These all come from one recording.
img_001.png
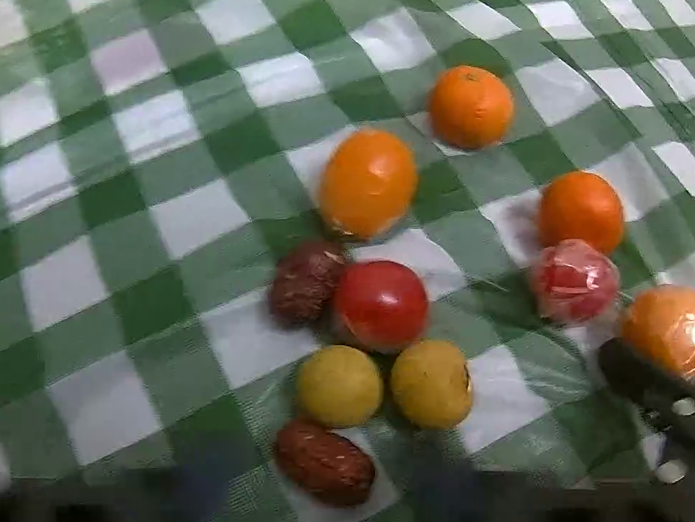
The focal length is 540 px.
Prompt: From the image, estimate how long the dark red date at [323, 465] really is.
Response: 0.033 m

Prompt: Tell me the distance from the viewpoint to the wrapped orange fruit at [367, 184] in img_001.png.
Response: 0.181 m

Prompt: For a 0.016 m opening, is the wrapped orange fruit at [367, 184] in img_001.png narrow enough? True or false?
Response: false

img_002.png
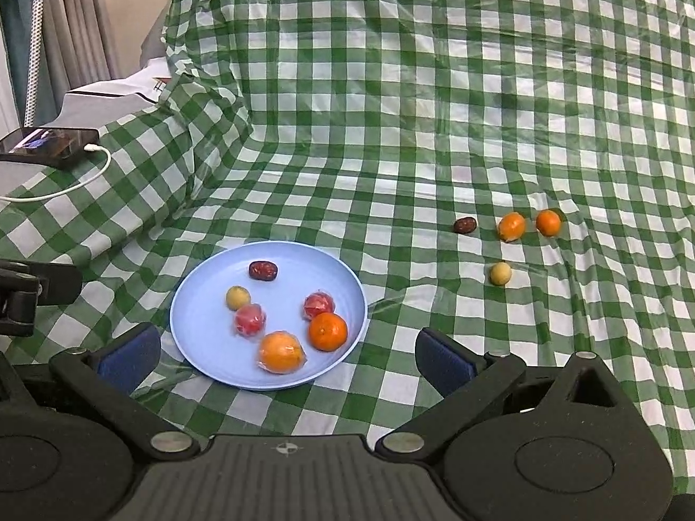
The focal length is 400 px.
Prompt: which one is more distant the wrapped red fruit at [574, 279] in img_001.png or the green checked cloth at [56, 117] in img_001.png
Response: the green checked cloth

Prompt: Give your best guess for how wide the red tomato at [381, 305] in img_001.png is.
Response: 0.031 m

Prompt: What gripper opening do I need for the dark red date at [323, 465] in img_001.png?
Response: 0.020 m

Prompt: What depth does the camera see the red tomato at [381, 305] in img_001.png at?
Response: 0.165 m

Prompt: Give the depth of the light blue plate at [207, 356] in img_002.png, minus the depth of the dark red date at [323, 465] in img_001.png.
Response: 0.204 m

